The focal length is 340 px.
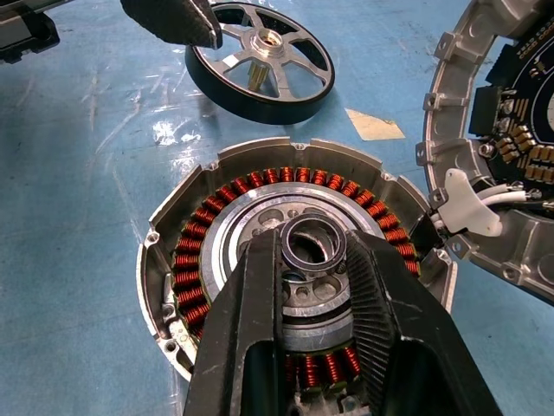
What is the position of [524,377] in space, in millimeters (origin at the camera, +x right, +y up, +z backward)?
(88, -58, -120)

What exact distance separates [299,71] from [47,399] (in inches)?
7.86

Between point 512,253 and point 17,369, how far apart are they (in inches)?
6.16

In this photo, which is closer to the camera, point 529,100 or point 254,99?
point 529,100

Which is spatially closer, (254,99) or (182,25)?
(182,25)

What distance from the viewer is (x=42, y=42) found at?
0.12 metres

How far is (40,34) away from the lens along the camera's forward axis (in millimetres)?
123

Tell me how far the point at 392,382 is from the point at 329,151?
8.5 centimetres

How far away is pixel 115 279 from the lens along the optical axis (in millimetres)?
136

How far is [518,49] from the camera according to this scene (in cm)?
9.0

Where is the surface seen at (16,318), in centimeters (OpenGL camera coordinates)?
(-9.5, -4.0, -12.5)

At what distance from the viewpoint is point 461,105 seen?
10.2 cm

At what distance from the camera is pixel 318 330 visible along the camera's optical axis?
0.09 metres

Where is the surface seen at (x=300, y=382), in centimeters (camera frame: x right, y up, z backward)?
(0.7, -4.4, -8.8)

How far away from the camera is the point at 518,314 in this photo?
13.1cm

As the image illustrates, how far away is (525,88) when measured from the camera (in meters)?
0.09

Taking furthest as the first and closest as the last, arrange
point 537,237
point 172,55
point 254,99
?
1. point 172,55
2. point 254,99
3. point 537,237

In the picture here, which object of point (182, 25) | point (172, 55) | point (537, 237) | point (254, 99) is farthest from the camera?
point (172, 55)

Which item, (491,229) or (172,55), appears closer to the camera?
(491,229)

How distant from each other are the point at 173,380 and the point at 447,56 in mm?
138

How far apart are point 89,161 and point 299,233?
127mm

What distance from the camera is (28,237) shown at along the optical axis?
145mm

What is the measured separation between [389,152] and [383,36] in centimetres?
13.3
